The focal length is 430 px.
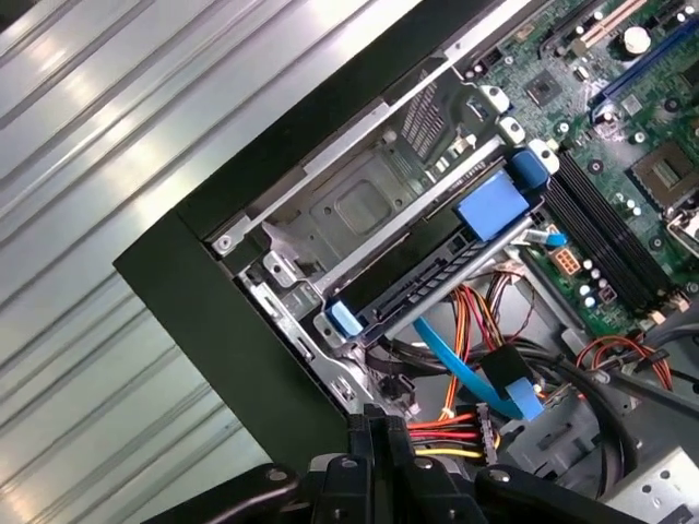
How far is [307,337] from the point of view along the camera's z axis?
0.183 m

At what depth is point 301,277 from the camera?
0.663ft

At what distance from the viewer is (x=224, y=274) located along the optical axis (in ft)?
0.587

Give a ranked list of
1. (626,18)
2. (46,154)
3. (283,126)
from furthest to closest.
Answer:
(46,154)
(626,18)
(283,126)

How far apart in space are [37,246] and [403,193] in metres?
0.309

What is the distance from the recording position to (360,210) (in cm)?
34.8

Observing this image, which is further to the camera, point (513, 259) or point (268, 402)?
point (513, 259)

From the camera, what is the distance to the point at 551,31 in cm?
32.1

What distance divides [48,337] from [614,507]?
0.411m

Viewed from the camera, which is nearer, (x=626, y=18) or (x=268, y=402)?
(x=268, y=402)

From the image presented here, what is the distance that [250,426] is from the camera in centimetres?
18.0

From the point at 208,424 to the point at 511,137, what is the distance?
0.316 meters

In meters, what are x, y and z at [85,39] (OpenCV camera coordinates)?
(-0.218, -0.188, 0.352)

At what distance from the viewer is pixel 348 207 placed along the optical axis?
1.142 feet

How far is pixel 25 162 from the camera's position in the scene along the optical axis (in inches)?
14.05

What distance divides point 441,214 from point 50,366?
1.160ft

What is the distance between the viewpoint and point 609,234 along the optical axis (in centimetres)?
32.4

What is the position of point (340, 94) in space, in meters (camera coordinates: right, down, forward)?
(-0.004, -0.071, 0.177)

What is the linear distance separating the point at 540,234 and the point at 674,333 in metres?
0.145

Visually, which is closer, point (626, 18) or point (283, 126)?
point (283, 126)

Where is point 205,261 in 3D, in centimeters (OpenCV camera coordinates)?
(-6.0, -0.3, 17.9)

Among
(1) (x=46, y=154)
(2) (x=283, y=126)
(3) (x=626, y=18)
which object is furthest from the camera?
(1) (x=46, y=154)

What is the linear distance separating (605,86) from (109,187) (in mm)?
403
